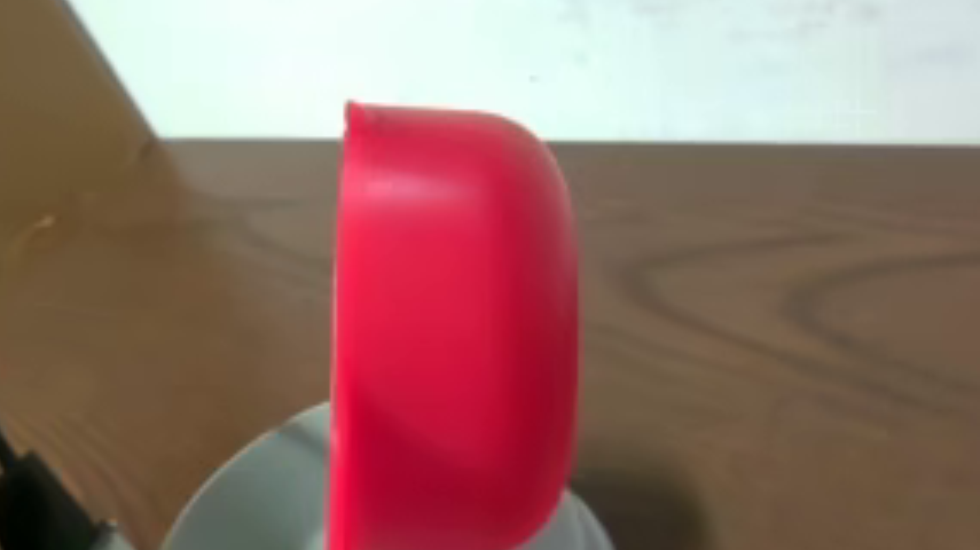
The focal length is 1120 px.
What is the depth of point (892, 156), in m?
0.497
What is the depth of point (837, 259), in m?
0.463
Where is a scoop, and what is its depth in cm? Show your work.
Position in the image: (455, 331)
Edge pixels: (330, 404), (571, 412)
Span in pixels = √((571 − 330)² + (412 − 404)²) = 241 px
True span ≈ 2.2 cm
Depth = focal length × true span / span in pixels = 1120 × 2.2 / 241 = 10.2 cm
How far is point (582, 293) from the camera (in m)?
0.538
